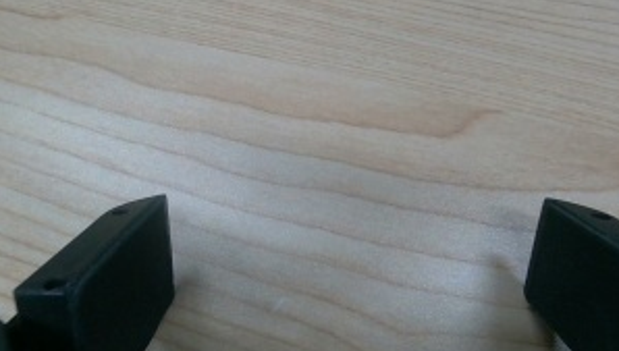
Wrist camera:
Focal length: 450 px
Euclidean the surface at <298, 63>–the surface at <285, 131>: 2.5 cm
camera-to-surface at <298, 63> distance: 13.6 cm
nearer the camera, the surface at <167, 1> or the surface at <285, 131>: The surface at <285, 131>
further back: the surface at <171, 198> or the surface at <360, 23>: The surface at <360, 23>
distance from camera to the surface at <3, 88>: 13.1 cm
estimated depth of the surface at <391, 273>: 10.3 cm
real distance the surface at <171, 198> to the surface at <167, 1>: 7.3 cm
